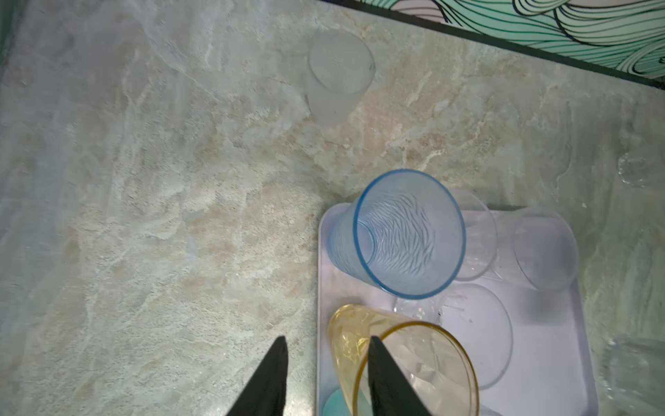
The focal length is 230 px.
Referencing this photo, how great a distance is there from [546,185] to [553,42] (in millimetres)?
281

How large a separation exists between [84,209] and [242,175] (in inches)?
6.46

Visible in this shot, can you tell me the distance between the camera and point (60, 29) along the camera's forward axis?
0.27 metres

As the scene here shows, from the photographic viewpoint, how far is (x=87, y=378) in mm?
224

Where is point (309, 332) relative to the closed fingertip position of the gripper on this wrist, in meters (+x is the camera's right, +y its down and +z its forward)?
(-0.020, 0.077, 0.176)

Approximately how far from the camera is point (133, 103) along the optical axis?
0.28 m

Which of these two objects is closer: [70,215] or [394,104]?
[70,215]

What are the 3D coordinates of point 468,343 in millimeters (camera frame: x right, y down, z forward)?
(181, 156, 300)

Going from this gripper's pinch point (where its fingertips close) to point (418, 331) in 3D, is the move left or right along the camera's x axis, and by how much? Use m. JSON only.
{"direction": "right", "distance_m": 0.059}

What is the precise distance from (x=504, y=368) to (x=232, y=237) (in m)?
0.38

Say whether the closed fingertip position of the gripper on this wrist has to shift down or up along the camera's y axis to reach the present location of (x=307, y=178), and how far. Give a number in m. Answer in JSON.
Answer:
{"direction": "up", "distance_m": 0.093}

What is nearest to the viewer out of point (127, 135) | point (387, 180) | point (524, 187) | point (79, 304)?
point (387, 180)

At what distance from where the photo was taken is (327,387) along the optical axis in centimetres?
26.1

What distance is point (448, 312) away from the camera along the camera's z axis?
0.991ft

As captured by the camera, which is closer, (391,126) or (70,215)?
(70,215)

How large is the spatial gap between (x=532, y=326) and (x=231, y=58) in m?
0.53

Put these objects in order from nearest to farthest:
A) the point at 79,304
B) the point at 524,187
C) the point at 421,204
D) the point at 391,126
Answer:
1. the point at 421,204
2. the point at 79,304
3. the point at 391,126
4. the point at 524,187

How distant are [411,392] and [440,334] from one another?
0.10 meters

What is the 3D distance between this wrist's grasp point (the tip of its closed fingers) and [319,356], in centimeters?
19.2

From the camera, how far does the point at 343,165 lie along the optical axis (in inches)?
12.36

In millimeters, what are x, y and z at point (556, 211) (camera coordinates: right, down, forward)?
(363, -4, 370)

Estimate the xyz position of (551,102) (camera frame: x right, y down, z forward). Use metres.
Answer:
(0.393, -0.184, 0.409)

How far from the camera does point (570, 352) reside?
0.33m

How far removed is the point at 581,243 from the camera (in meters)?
0.37

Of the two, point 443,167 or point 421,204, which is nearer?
point 421,204

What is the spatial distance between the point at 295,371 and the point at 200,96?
328 mm

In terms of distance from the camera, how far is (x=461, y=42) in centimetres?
39.3
